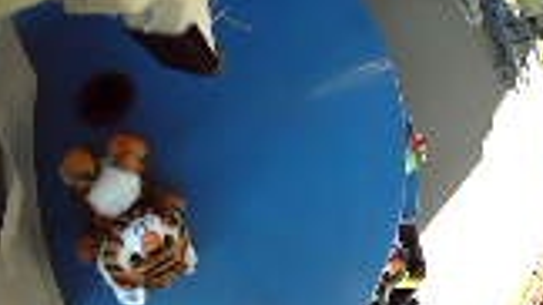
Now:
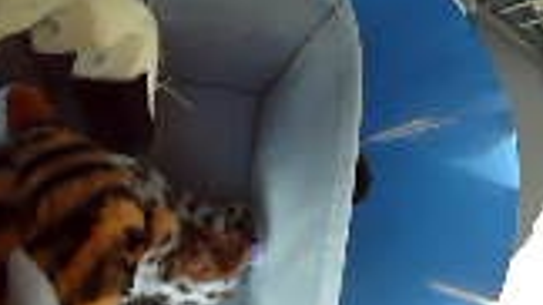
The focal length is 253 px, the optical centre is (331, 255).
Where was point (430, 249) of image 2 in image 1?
[246, 144]
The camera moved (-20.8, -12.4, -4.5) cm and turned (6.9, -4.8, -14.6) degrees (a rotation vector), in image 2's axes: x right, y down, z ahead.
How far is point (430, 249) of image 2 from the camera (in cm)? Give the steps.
Match in image 1: (246, 144)
Lens distortion: too large to triangulate
Depth by eye: about 38.7 cm
